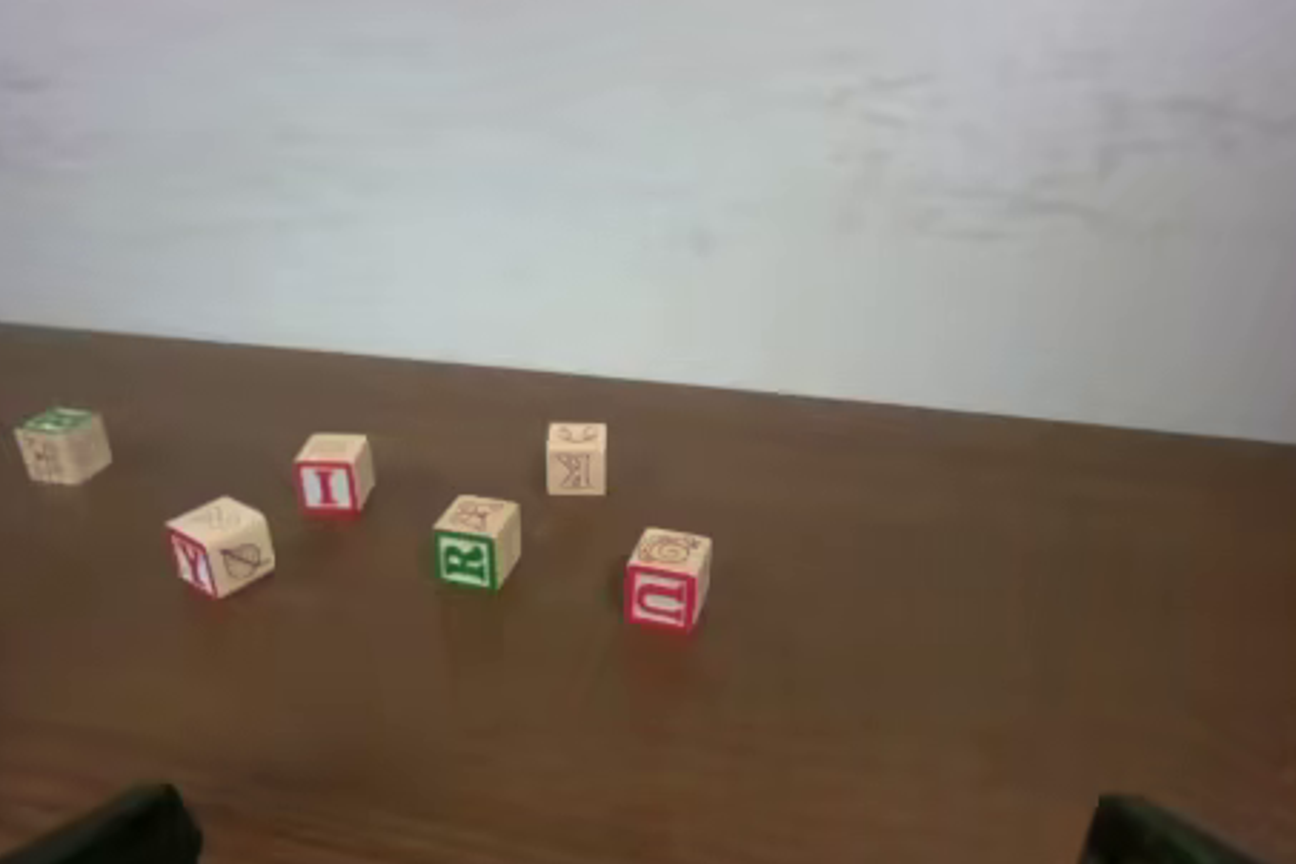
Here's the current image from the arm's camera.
Prompt: How far off is the plain-looking pale block seen at (218,536) from whoever took this picture?
(A) 39.9 cm (B) 25.0 cm
Response: (A) 39.9 cm

Prompt: Would a ruler show the plain-looking pale block seen at (218,536) as wider than 5.7 cm?
(A) Yes (B) No
Response: (B) No

